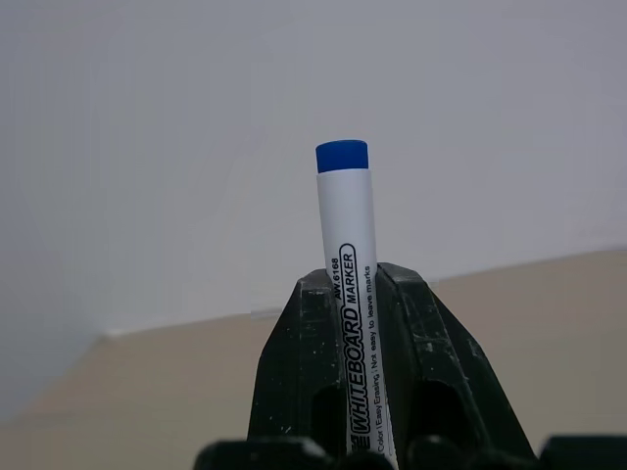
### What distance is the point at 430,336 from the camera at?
2.6 inches

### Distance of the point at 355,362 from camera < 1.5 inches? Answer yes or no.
no

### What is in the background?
There is a plain, pale wall above a tan surface.

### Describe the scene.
A dark gripper holds a white whiteboard marker with a blue end pointing up. Behind it are a plain pale wall and a tan surface, both slightly blurred. The lighting is dim.

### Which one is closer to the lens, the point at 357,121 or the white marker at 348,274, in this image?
the white marker at 348,274

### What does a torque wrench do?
It tightens a fastener to a chosen torque.

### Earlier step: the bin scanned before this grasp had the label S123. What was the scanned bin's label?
S123

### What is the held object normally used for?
Writing on whiteboards

